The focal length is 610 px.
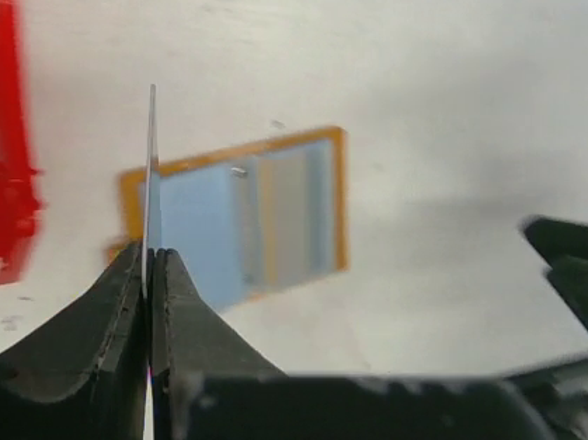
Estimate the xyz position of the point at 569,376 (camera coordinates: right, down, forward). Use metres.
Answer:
(0.263, 0.152, 0.663)

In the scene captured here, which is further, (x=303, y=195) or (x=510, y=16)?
(x=510, y=16)

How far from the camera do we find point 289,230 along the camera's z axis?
0.415m

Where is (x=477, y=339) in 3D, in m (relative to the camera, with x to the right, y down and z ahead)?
(0.153, 0.102, 0.566)

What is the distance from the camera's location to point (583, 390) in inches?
26.87

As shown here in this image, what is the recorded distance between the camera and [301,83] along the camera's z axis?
1.287ft

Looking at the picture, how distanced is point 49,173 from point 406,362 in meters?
0.334

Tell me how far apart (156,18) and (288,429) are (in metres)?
0.326

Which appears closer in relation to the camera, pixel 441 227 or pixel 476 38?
pixel 476 38

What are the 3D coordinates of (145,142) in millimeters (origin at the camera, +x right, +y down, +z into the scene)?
(-85, -45, 338)

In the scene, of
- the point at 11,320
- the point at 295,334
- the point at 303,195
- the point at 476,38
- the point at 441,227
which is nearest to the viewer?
the point at 11,320

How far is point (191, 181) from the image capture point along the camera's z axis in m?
0.363

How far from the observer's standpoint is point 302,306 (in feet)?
1.444

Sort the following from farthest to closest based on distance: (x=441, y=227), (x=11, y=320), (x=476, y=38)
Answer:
(x=441, y=227), (x=476, y=38), (x=11, y=320)

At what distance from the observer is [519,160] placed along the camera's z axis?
537 mm

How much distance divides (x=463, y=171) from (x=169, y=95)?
25.9 centimetres

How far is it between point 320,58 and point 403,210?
139 mm

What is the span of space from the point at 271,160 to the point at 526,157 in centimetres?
25.1

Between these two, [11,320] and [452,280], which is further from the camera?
[452,280]

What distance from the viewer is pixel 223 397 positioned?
0.032 metres

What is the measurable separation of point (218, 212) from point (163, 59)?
0.331 ft

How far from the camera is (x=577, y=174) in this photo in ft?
1.927

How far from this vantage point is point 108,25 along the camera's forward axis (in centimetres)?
30.9
